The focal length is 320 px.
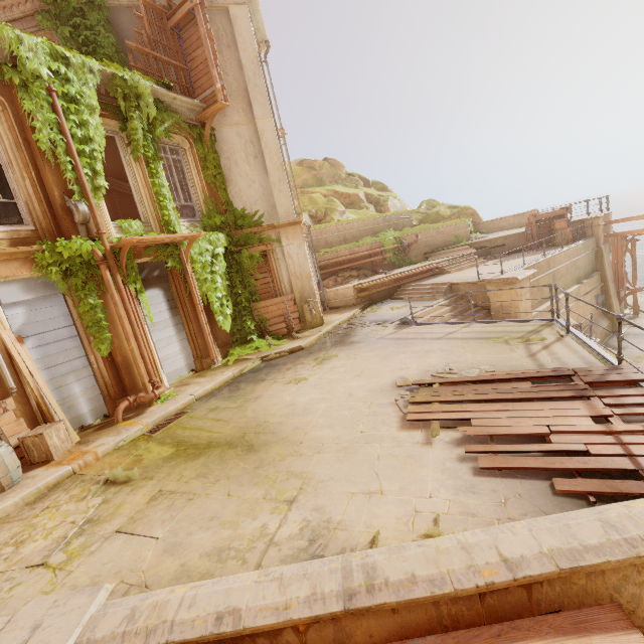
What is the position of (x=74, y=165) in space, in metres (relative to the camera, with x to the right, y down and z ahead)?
(-6.03, -3.82, 7.86)

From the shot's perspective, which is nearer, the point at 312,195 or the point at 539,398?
the point at 539,398

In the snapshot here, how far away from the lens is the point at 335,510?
13.2 feet

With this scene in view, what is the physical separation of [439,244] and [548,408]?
1845 centimetres

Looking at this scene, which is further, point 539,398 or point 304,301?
point 304,301

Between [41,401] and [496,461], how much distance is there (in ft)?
29.8

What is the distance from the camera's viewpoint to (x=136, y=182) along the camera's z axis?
9961 millimetres

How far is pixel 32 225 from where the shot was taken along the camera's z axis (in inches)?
304

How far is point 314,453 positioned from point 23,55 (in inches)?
410

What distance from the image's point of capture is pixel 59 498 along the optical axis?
5664 millimetres

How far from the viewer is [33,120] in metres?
7.42

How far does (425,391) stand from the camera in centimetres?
625

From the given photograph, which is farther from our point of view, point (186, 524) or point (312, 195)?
point (312, 195)

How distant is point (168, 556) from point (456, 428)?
4325 millimetres

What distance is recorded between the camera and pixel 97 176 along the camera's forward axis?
28.2ft

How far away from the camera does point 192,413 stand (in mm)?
8117

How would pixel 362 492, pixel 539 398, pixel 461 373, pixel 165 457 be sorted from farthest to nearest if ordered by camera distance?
pixel 461 373 → pixel 165 457 → pixel 539 398 → pixel 362 492

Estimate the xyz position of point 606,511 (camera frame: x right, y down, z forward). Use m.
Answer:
(1.78, 1.19, 2.02)

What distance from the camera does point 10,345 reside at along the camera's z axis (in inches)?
274

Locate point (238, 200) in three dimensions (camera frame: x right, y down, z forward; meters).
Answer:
(-3.26, -4.77, 12.66)

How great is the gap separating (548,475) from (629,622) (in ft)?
8.06

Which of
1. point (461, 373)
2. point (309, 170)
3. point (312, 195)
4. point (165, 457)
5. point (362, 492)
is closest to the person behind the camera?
point (362, 492)

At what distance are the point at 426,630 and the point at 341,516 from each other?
211 centimetres
